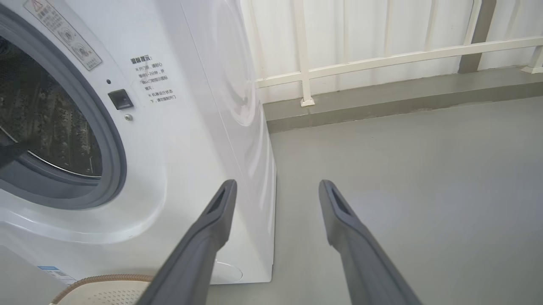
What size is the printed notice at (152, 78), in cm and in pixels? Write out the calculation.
Actual size ≈ 4.5 cm
Opposite edges: (143, 55), (161, 101)
Apparent size = √((161 - 143)² + (101 - 55)²) = 49 px
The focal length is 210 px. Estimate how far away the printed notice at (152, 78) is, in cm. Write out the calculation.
Depth = focal length · actual size / apparent size = 210 · 4.5 / 49 = 19.3 cm
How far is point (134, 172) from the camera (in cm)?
30.2
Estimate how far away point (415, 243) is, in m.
0.472
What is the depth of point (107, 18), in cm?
17.5
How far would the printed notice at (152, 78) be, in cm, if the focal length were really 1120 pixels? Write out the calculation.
Depth = focal length · actual size / apparent size = 1120 · 4.5 / 49 = 102.9 cm
